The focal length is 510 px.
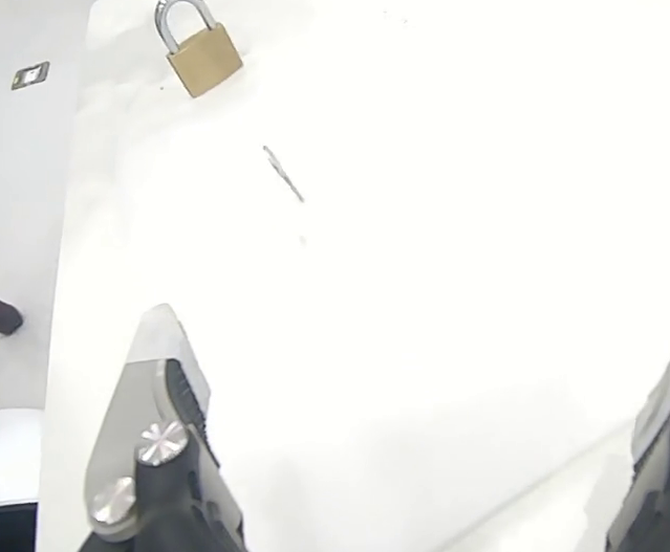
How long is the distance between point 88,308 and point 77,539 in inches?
4.64

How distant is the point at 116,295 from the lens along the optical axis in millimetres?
288

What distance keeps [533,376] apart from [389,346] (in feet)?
0.205

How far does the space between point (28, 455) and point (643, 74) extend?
0.710 m

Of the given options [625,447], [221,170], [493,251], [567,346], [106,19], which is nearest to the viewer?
[625,447]

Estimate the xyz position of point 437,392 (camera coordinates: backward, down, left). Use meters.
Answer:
(-0.204, 0.049, -0.046)

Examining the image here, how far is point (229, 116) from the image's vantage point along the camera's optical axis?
1.167 ft

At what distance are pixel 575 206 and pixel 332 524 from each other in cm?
18.3

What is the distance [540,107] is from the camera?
282 mm

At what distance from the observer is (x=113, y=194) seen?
0.342m

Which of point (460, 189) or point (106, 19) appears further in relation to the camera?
point (106, 19)

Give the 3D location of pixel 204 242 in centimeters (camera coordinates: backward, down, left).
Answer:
(-29.1, -1.8, 6.6)

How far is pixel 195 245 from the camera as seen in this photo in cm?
29.3

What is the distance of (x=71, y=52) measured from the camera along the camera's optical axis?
210.8 cm

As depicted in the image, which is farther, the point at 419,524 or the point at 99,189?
the point at 99,189

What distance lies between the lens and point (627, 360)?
0.188m

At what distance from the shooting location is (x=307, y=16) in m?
0.410

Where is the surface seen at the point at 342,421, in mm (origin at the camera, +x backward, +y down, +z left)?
(-210, 61, -7)

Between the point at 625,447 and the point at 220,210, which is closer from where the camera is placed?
the point at 625,447

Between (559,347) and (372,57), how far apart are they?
24.8 centimetres

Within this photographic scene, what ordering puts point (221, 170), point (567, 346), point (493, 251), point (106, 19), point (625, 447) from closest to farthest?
point (625, 447)
point (567, 346)
point (493, 251)
point (221, 170)
point (106, 19)

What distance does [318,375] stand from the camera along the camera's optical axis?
0.224 meters

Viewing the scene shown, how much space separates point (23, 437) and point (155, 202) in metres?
0.467
